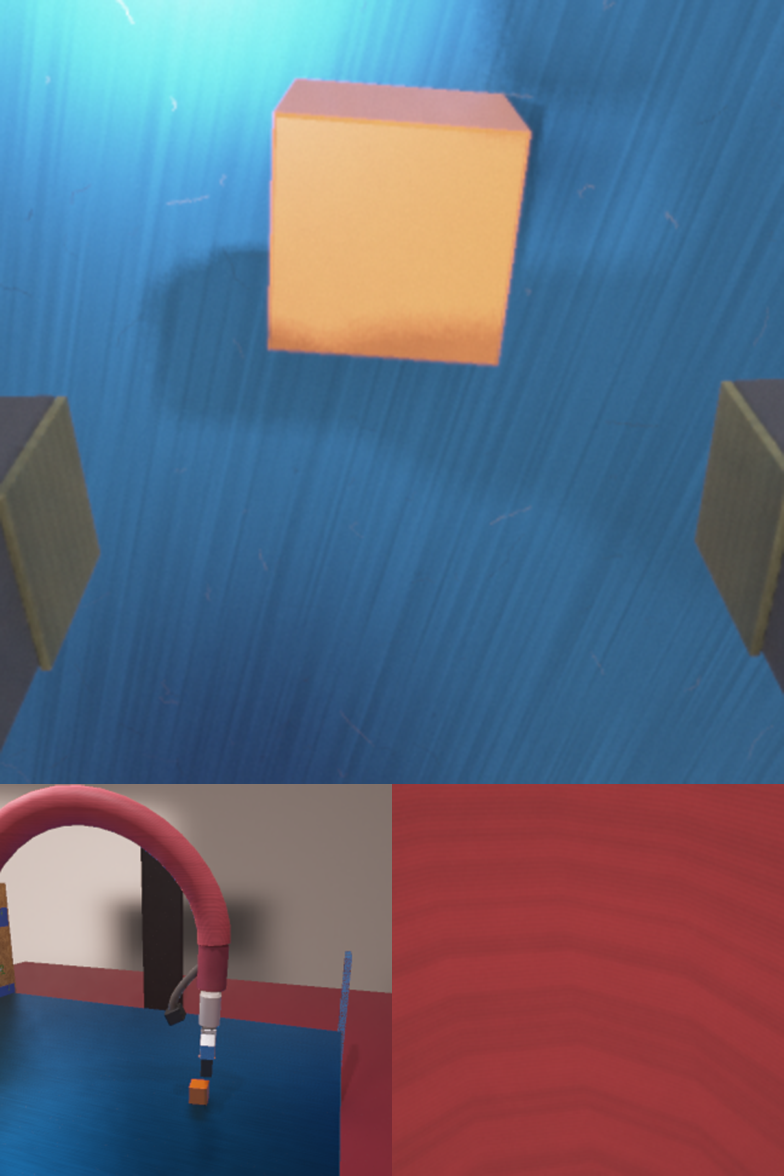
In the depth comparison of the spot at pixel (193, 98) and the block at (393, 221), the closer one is the block at (393, 221).
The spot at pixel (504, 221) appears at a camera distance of 0.116m.
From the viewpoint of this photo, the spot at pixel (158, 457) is 0.167m away.
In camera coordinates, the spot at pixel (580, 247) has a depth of 0.150m.
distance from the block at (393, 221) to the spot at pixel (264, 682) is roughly 0.114m
